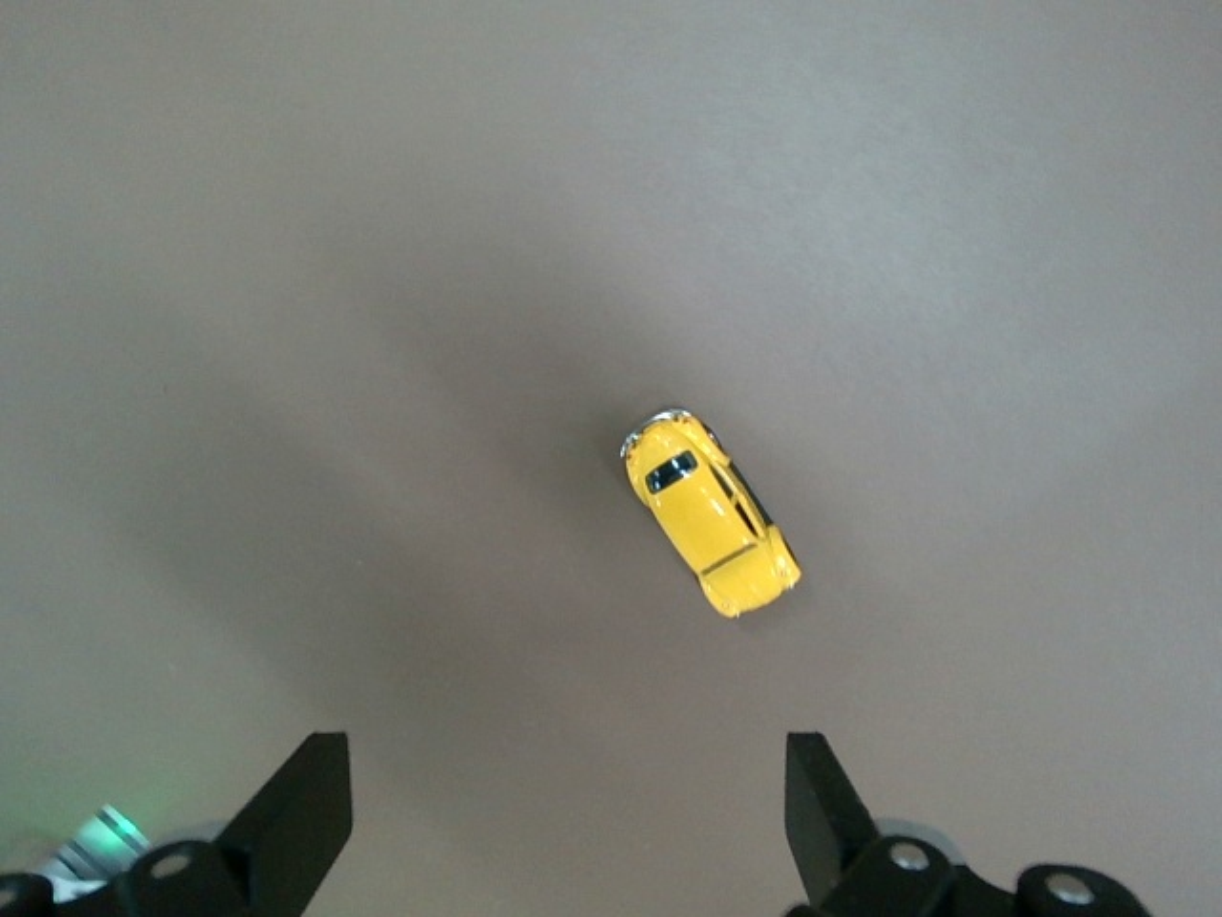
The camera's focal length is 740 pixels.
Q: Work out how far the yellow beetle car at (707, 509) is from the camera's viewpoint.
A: 34.0 centimetres
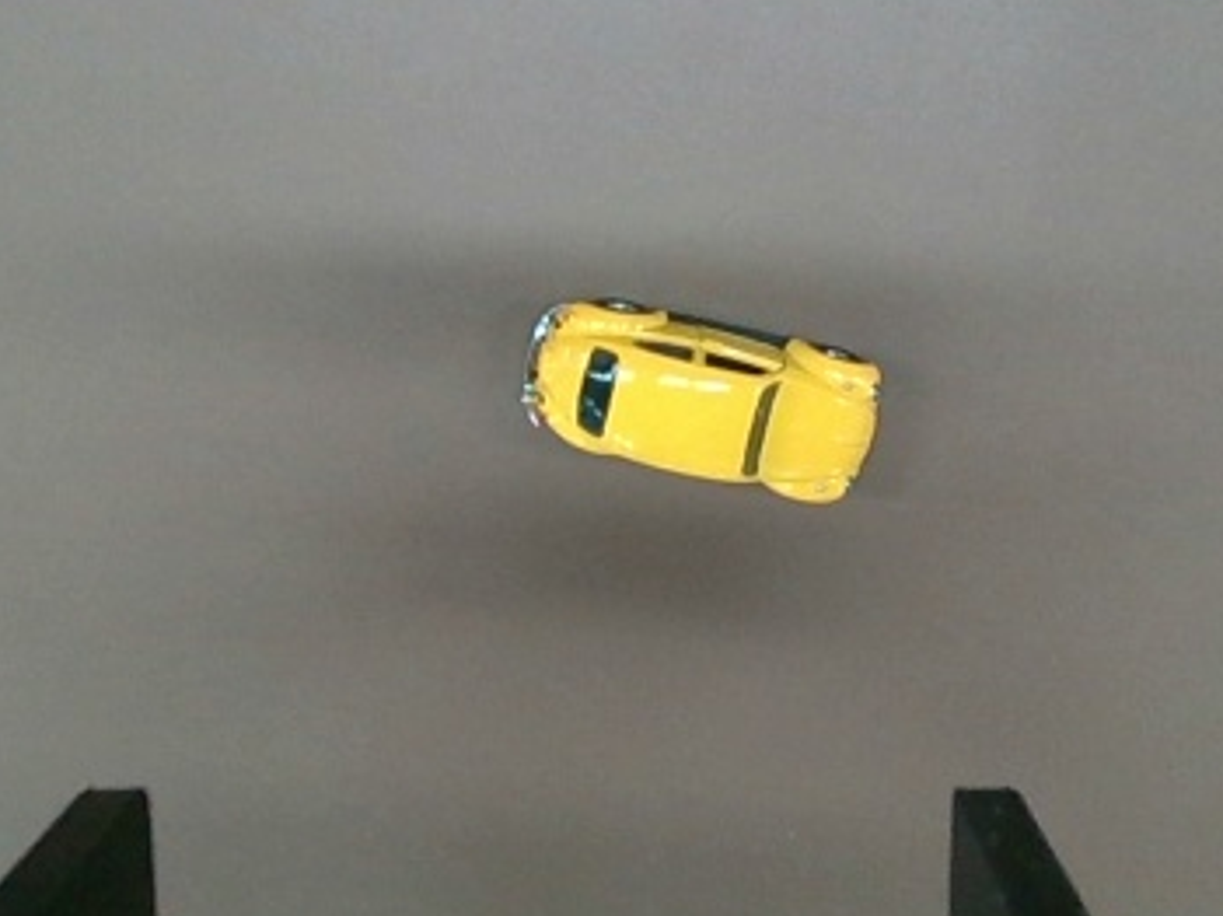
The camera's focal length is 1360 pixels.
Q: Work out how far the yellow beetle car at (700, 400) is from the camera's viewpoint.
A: 39.7 centimetres
